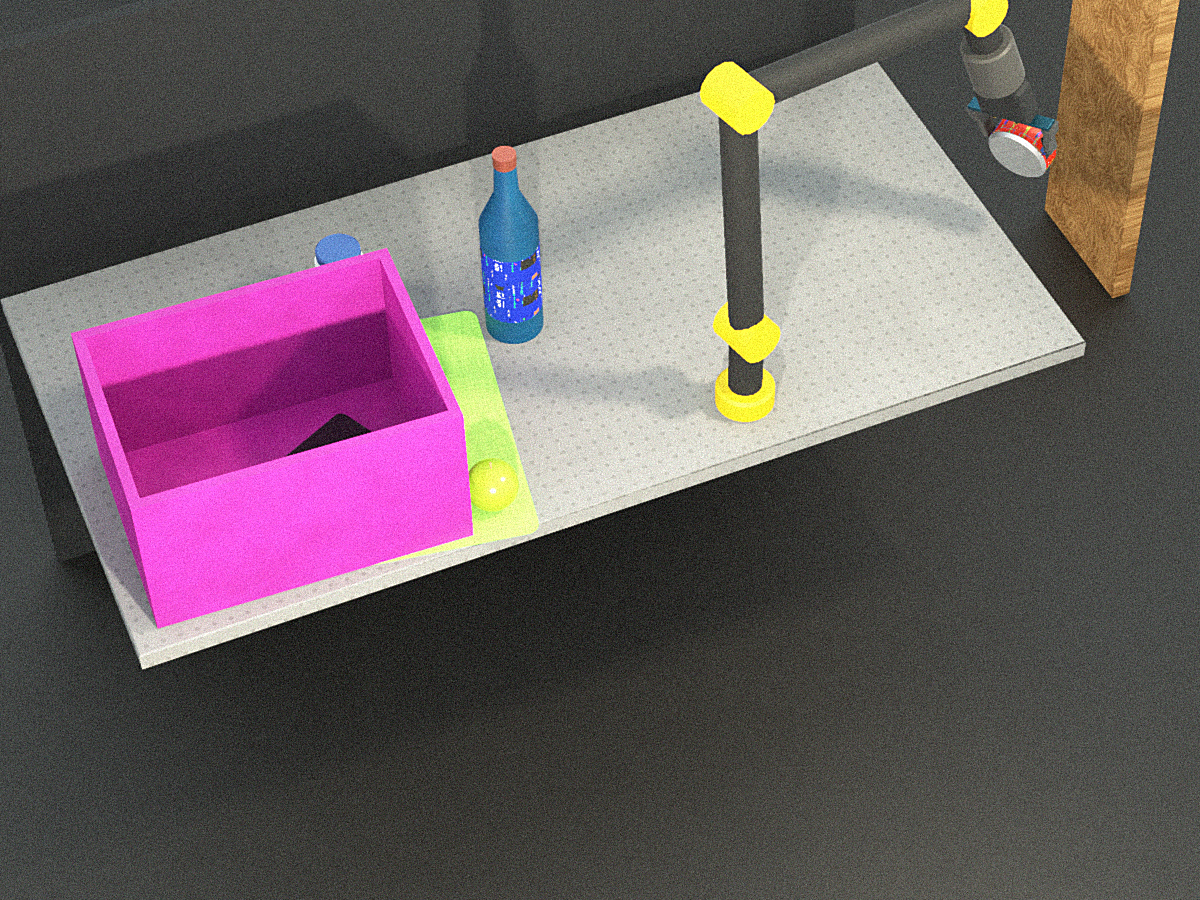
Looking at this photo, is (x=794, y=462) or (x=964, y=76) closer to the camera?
(x=794, y=462)

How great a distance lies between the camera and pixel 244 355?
3494mm

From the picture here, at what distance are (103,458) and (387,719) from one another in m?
0.732

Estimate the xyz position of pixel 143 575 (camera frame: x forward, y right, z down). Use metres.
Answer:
(3.331, -0.543, 0.149)

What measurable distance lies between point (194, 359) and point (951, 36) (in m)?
1.984

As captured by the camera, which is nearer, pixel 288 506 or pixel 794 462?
pixel 288 506

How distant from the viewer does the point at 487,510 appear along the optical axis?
3.450 meters

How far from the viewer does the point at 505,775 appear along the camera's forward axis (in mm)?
3948

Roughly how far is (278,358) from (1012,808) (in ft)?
3.978

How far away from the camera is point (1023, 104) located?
3.521 meters

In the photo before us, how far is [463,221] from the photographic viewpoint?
12.520 ft

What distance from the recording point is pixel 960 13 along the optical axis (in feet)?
11.078

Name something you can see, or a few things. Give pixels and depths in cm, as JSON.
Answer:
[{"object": "bottle", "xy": [510, 257], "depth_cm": 354.2}]

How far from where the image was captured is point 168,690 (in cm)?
405.9

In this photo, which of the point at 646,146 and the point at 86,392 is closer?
the point at 86,392

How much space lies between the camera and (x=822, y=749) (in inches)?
156.15

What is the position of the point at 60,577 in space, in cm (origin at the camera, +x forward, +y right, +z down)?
(420.3, -80.9, 19.1)

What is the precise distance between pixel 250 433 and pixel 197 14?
544mm
